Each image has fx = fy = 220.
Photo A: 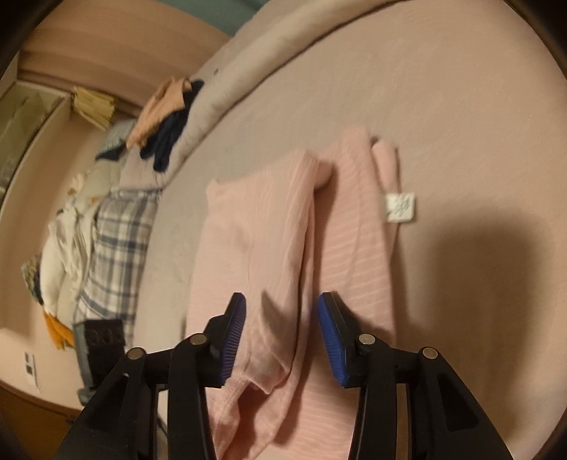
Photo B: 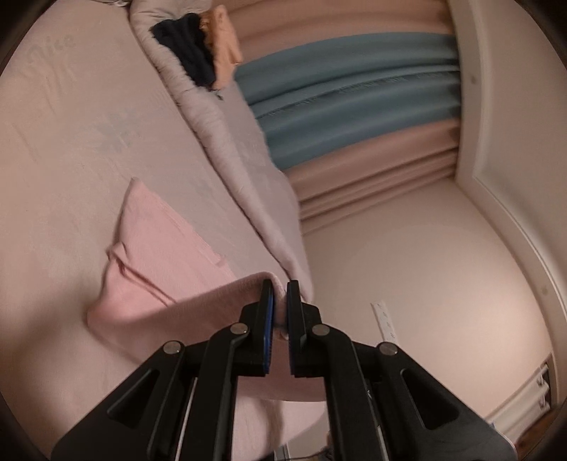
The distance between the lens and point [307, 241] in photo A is 12.8cm.
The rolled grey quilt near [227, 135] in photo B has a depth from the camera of 53.0cm.
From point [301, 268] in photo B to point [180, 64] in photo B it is 87.4cm.
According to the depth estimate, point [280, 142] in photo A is 19.8cm from the camera.
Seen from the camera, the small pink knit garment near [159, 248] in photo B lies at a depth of 25.4cm.
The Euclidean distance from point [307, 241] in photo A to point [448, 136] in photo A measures 10.7cm.
